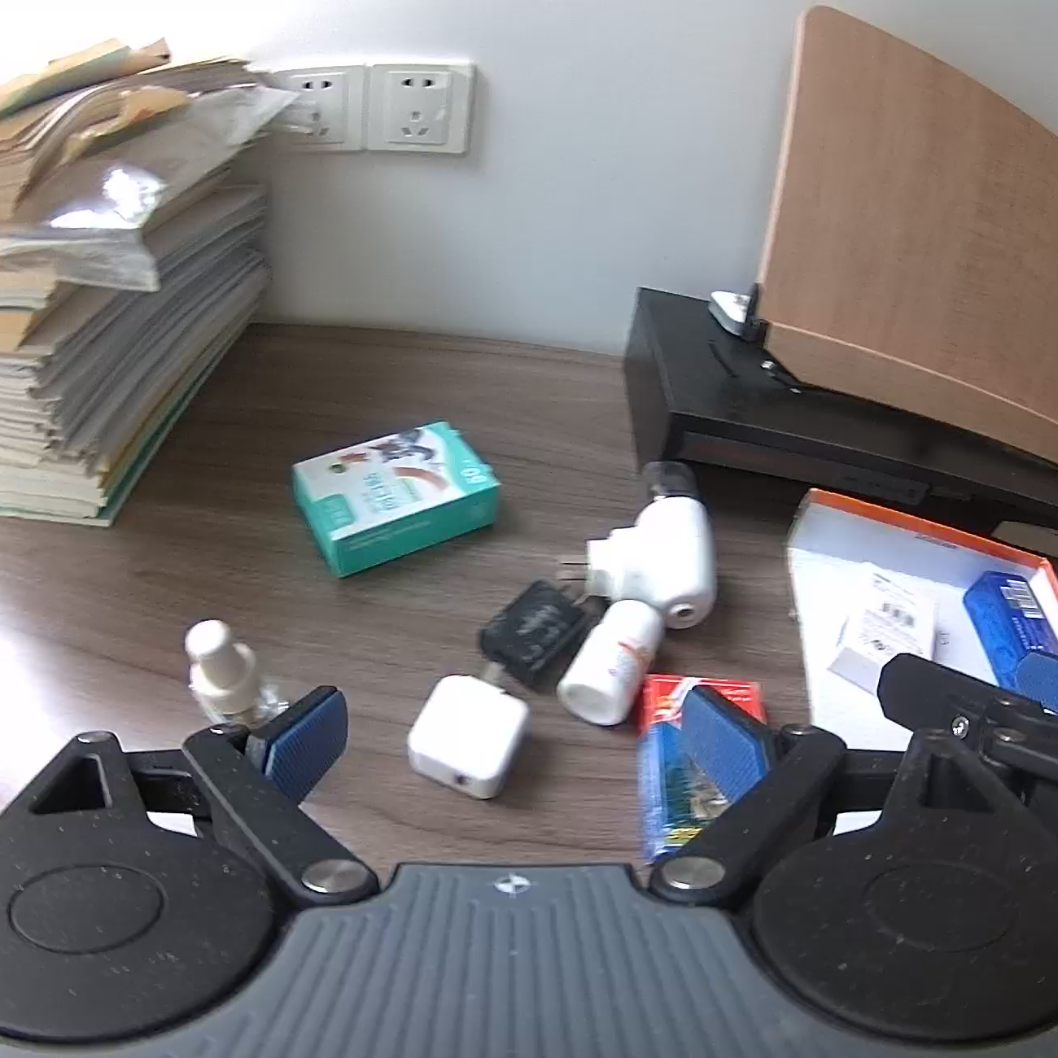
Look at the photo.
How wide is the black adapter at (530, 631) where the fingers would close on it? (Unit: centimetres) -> around 4.9 centimetres
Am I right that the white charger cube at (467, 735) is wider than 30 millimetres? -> yes
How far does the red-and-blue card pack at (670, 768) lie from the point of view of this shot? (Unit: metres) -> around 0.248 metres
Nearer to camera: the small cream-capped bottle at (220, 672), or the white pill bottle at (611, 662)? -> the small cream-capped bottle
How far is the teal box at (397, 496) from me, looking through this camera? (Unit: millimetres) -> around 326 millimetres
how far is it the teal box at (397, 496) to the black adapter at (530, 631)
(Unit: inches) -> around 4.2 inches
